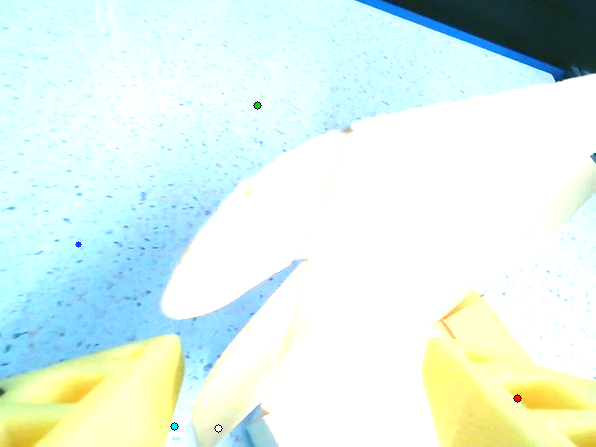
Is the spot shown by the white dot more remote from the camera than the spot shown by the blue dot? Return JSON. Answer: {"answer": false}
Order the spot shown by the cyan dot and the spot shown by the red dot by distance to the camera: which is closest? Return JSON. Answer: {"answer": "spot shown by the red dot"}
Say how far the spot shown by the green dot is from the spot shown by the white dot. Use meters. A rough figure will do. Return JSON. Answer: {"answer_m": 0.27}
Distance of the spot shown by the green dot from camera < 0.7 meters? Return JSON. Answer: {"answer": true}
